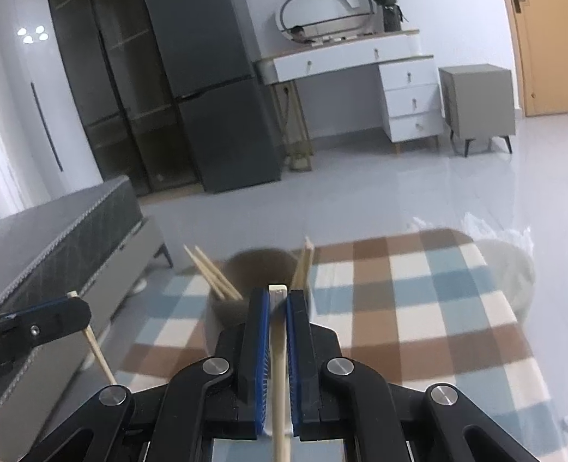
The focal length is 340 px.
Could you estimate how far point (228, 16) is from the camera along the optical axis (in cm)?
150.2

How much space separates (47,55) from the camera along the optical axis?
173.9cm

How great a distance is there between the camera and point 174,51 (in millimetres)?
1608

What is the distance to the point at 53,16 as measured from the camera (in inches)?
62.37

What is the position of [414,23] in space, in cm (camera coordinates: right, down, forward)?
(88.3, -137.1, 181.7)

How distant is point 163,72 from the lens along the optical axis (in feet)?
5.821

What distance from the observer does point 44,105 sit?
6.354 feet

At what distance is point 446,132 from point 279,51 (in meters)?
1.220

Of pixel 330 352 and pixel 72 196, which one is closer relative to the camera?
pixel 330 352

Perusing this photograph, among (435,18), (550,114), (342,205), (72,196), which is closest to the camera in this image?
(72,196)

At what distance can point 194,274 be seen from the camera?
659 mm

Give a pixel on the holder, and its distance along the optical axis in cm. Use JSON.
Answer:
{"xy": [253, 275], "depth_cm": 33.6}

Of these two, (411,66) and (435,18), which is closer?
(411,66)

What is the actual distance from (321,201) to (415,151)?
0.757 meters

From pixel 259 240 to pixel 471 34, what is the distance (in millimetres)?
2021

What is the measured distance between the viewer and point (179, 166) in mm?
2115

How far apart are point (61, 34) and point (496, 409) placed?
2734mm

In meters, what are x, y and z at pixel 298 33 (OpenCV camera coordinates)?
(0.099, -1.279, 1.910)
